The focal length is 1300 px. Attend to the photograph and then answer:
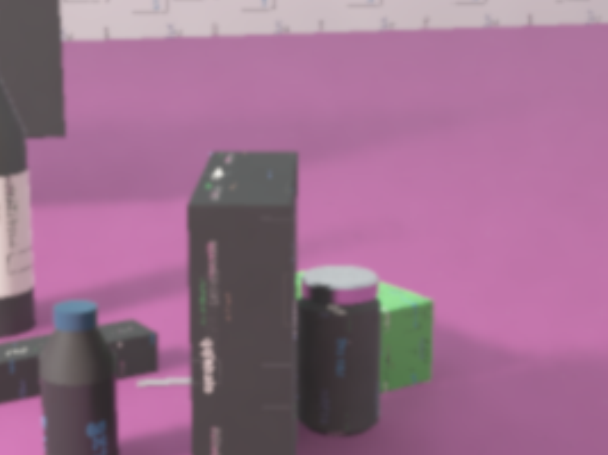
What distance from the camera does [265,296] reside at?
76.7 cm

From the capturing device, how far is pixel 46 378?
2.846 feet

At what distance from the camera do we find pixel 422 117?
2428mm

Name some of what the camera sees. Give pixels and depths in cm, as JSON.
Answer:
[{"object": "bottle", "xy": [78, 396], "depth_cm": 86.3}, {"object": "box", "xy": [17, 367], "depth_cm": 101.2}]

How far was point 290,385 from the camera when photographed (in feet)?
2.56

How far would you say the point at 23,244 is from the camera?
1.17 m

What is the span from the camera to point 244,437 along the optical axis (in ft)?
2.59

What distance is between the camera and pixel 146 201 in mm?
1736
